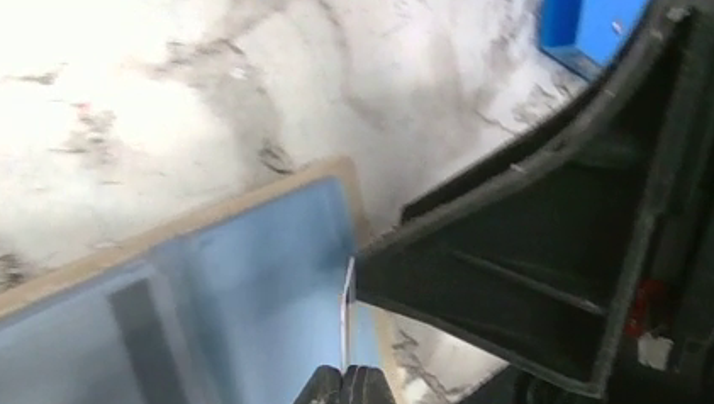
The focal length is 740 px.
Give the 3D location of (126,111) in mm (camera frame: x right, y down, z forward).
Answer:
(-61, -23, 201)

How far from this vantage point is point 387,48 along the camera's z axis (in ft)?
0.912

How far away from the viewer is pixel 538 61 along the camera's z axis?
14.17 inches

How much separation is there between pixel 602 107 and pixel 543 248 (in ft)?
0.138

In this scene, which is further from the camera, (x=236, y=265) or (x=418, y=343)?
(x=418, y=343)

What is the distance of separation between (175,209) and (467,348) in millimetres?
160

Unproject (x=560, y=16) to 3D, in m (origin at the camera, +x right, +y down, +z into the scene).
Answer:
(0.096, -0.087, 0.354)

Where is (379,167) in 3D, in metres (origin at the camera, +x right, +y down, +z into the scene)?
(0.009, -0.012, 0.276)

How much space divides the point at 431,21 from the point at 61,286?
177mm

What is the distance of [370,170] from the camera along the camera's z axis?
0.894 ft

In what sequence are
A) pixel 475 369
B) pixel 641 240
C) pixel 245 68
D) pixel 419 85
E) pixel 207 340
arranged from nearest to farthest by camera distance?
pixel 641 240
pixel 207 340
pixel 245 68
pixel 419 85
pixel 475 369

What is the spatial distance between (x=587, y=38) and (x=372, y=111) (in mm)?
137

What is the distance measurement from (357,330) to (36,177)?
12.4 centimetres

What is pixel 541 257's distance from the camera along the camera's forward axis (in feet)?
0.641

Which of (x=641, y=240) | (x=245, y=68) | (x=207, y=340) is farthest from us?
(x=245, y=68)

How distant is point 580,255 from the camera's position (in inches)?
7.49

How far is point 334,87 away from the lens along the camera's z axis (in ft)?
0.847

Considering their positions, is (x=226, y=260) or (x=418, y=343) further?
(x=418, y=343)

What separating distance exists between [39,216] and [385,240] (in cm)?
9.2

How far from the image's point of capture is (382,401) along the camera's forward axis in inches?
4.60

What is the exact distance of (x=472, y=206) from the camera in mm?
196

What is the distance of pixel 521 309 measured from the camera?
20.2 centimetres
